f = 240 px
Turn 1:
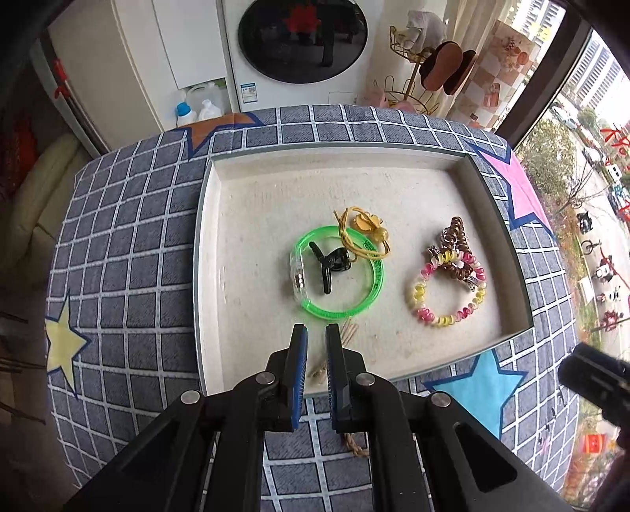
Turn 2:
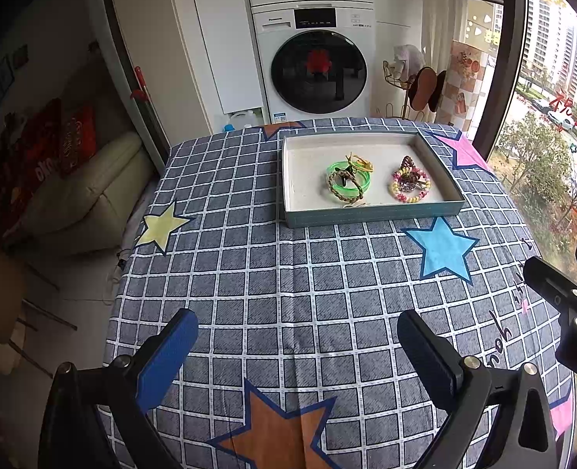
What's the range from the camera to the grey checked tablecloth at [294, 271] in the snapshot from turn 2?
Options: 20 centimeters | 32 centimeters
32 centimeters
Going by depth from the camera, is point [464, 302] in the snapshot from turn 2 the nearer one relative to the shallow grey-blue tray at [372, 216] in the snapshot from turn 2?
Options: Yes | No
Yes
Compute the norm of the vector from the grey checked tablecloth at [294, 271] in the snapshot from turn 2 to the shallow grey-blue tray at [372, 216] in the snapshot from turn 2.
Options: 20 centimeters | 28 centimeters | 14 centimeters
14 centimeters
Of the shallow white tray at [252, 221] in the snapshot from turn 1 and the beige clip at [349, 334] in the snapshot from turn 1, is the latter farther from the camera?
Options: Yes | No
No
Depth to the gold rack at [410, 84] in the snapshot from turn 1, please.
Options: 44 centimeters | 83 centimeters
83 centimeters
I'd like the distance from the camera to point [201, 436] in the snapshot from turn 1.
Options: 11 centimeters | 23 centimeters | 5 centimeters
5 centimeters
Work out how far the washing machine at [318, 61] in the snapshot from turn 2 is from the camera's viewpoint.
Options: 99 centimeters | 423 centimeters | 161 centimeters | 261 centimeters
99 centimeters
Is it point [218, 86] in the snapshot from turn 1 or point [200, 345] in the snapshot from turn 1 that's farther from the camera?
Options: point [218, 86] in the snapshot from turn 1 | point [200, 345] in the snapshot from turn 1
point [218, 86] in the snapshot from turn 1
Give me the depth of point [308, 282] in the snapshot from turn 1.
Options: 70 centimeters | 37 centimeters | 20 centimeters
20 centimeters
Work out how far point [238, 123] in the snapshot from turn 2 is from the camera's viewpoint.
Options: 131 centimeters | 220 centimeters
131 centimeters
